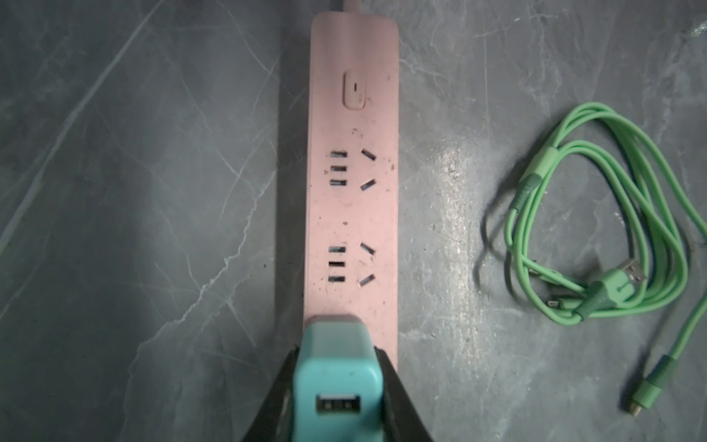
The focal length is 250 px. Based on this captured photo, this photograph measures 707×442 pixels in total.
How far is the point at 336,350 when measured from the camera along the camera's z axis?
2.94 inches

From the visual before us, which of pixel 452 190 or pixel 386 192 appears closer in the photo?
pixel 386 192

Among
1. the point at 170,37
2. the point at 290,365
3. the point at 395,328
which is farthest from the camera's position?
the point at 170,37

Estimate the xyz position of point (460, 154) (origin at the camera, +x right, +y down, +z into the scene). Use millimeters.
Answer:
(64, -34, 132)

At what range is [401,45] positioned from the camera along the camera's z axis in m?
0.132

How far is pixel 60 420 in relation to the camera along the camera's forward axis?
0.363 ft

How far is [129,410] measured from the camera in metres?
0.113

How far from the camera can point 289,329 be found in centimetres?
12.1

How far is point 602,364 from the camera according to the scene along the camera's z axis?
0.134m

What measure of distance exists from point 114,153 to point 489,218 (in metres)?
0.190

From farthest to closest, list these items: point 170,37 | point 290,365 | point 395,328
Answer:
point 170,37, point 395,328, point 290,365

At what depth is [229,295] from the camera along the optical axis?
119 millimetres

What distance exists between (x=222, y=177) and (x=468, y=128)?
130 millimetres

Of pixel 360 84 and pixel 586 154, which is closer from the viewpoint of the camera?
pixel 360 84

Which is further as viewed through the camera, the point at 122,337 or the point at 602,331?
the point at 602,331

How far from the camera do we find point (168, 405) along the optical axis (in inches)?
4.52

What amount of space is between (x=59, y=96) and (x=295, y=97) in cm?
11.0

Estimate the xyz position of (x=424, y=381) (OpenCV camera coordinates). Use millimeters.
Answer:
(42, 76, 125)

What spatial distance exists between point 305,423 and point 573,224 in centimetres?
16.2

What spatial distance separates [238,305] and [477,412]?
0.132 m

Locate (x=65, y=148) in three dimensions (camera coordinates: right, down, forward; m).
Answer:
(-0.129, -0.032, 0.116)

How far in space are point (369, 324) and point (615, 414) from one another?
0.501ft

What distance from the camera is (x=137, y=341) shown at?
0.377 ft
